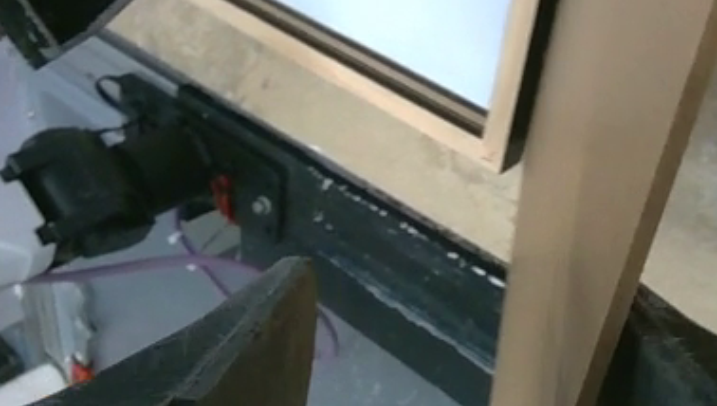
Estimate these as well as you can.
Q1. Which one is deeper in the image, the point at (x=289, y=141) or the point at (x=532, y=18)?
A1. the point at (x=289, y=141)

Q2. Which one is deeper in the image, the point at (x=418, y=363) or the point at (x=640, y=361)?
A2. the point at (x=418, y=363)

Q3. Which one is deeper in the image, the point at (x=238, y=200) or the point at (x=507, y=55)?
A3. the point at (x=238, y=200)

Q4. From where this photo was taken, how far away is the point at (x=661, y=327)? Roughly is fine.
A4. 10cm

